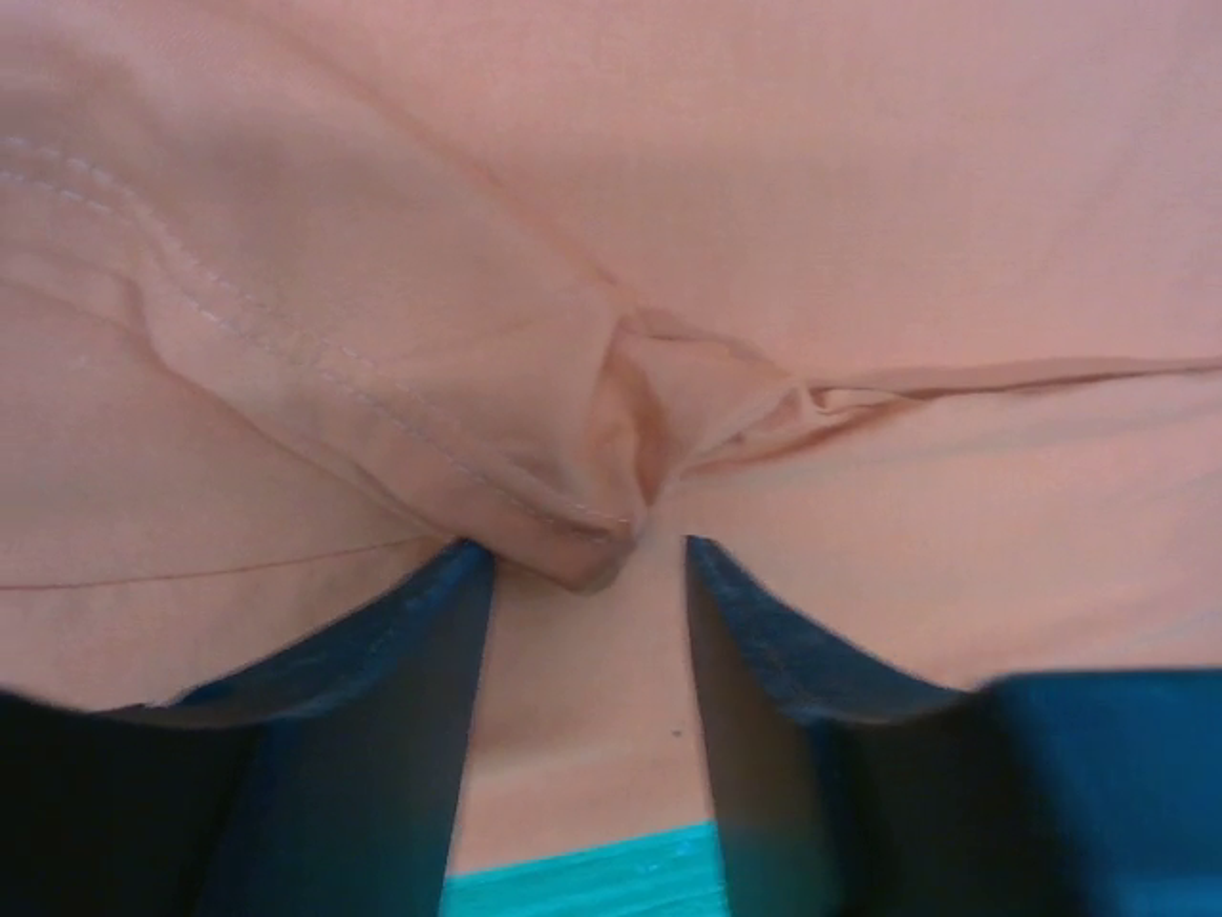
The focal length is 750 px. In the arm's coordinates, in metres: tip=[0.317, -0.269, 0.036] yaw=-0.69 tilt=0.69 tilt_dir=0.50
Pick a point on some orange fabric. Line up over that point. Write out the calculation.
Orange fabric: pixel (573, 516)
Where the gripper would land: (578, 539)
Gap right in the image ≈ -0.001 m
Gap up in the image ≈ 0.006 m
Image right, in the arm's axes = (cos(yaw), sin(yaw)) = (cos(-0.69), sin(-0.69)) = (0.771, -0.637)
Image up, in the arm's axes = (-sin(yaw), cos(yaw)) = (0.637, 0.771)
Move = gap right * image right + gap up * image up = -0.001 * (0.771, -0.637) + 0.006 * (0.637, 0.771) = (0.003, 0.005) m
Target = tip + move = (0.317, -0.269) + (0.003, 0.005) = (0.320, -0.264) m
Distance to move = sqrt(0.003^2 + 0.005^2) = 0.006 m
Lined up before the move (within 0.02 m)? 0.006 < 0.02, so yes
